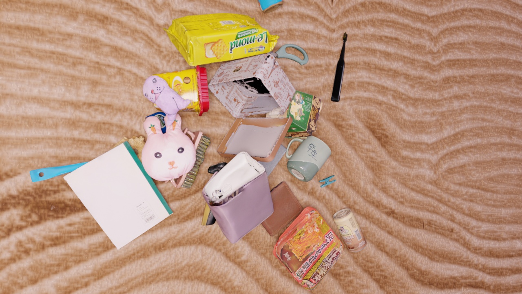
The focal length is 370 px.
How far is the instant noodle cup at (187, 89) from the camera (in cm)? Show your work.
Edges: (153, 75), (207, 75)
Real size across the line of sight ≈ 12.8 cm
Size in pixels = 207 - 153 = 54 px
Depth = focal length * real size / size in pixels = 370 * 12.8 / 54 = 87.7 cm
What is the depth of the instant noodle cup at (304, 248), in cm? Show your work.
Edges: (328, 226), (289, 271)
Real size across the line of sight ≈ 16.1 cm
Size in pixels = sqrt((328 - 289)^2 + (271 - 226)^2) = 60 px
Depth = focal length * real size / size in pixels = 370 * 16.1 / 60 = 99.3 cm
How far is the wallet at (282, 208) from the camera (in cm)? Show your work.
Edges: (261, 224), (294, 196)
Real size across the line of sight ≈ 11.9 cm
Size in pixels = sqrt((294 - 261)^2 + (224 - 196)^2) = 43 px
Depth = focal length * real size / size in pixels = 370 * 11.9 / 43 = 102.4 cm
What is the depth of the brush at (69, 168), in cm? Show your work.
Edges: (29, 172), (143, 145)
Real size across the line of sight ≈ 26.1 cm
Size in pixels = sqrt((143 - 29)^2 + (172 - 145)^2) = 117 px
Depth = focal length * real size / size in pixels = 370 * 26.1 / 117 = 82.5 cm
